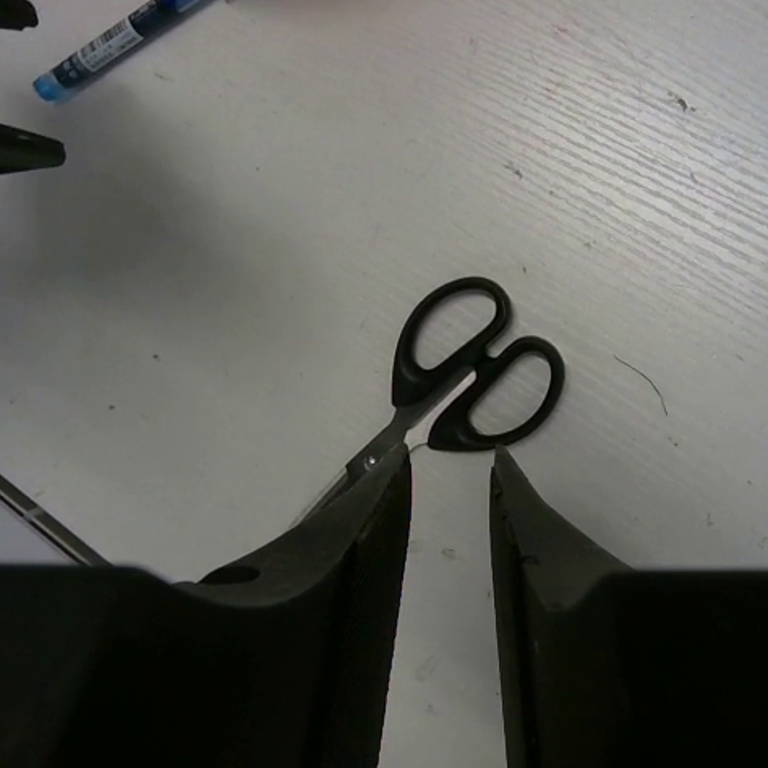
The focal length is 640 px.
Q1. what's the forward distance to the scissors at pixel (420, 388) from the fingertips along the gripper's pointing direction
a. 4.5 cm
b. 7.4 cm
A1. b. 7.4 cm

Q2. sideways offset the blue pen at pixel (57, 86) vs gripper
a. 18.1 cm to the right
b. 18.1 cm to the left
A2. b. 18.1 cm to the left

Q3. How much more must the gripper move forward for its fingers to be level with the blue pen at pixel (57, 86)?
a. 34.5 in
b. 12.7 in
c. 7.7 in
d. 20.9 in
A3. c. 7.7 in

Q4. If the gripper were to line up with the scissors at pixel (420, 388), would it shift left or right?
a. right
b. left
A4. b. left

